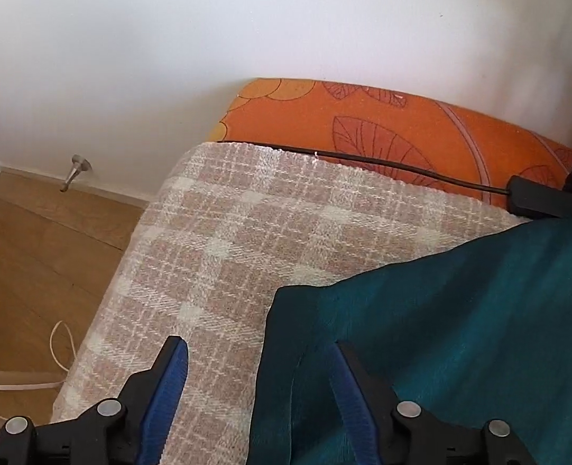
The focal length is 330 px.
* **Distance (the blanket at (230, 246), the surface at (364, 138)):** 116 mm
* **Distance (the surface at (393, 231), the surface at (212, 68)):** 220 mm
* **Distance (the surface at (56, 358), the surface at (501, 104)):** 788 mm
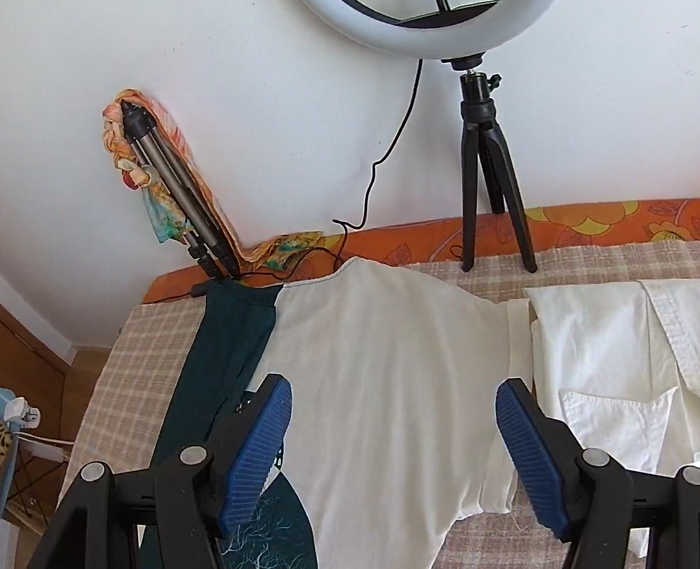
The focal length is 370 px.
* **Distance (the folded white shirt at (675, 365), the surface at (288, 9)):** 479 mm
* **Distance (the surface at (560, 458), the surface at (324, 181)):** 443 mm
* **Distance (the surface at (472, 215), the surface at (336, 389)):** 218 mm
